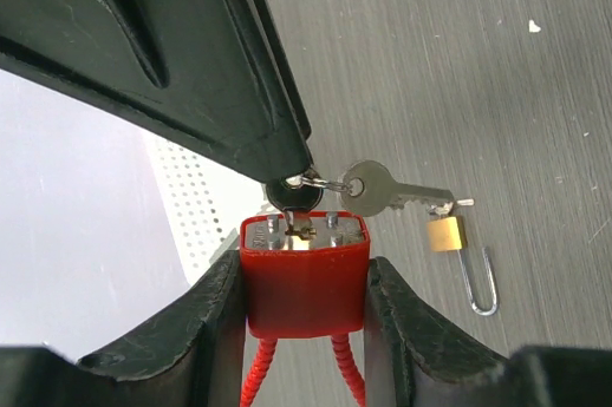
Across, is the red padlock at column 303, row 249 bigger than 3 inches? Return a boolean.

false

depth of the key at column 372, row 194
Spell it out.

five inches

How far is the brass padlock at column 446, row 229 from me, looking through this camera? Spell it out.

sixteen inches

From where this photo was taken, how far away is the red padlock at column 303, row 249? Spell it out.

five inches

